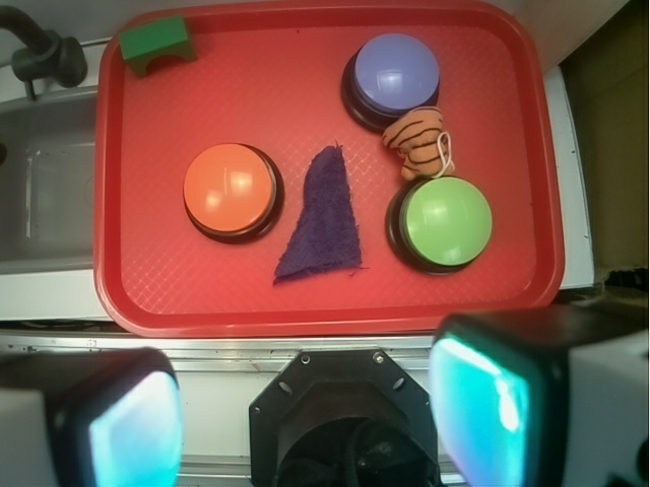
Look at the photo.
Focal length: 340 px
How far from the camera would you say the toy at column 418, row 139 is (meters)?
The toy at column 418, row 139 sits about 0.260 metres away.

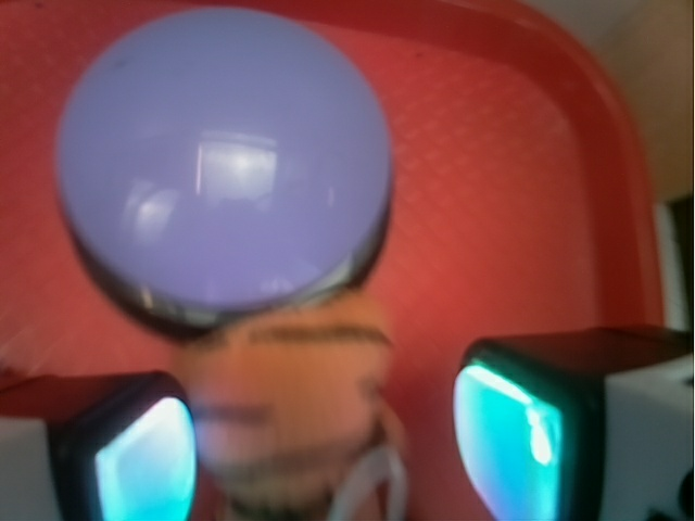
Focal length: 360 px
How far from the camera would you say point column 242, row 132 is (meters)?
Point column 242, row 132 sits about 0.071 metres away.

